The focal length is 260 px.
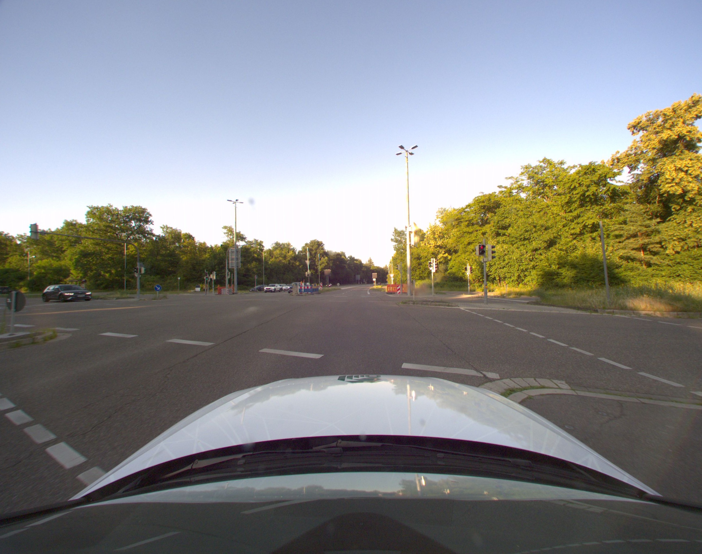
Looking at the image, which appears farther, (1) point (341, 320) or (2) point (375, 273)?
(2) point (375, 273)

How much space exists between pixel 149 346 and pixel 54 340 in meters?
3.62

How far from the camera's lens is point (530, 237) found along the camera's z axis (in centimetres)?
3251

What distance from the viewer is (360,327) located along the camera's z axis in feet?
26.1

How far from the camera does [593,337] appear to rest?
6191mm

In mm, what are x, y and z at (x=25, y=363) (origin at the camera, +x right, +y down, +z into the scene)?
(-6322, 1669, 5032)

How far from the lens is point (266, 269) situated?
251 feet

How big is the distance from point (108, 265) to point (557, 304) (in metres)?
74.1

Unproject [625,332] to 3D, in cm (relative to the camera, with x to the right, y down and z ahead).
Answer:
(673, 142, 656)

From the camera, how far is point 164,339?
22.9 feet

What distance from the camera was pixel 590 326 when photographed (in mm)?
7370

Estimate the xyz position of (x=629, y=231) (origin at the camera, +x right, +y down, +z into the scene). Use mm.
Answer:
(28905, -4576, 27724)

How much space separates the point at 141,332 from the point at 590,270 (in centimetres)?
3711

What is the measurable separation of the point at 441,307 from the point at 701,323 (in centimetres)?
795

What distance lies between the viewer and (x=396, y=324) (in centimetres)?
841

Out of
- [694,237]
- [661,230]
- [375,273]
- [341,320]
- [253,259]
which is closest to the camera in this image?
[341,320]

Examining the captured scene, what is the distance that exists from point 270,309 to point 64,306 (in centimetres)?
1731

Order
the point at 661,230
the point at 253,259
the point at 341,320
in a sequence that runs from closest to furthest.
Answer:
1. the point at 341,320
2. the point at 661,230
3. the point at 253,259

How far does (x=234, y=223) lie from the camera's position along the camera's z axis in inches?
1604

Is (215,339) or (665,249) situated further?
(665,249)

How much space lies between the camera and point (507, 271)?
32383mm

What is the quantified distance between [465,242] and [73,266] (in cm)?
8470
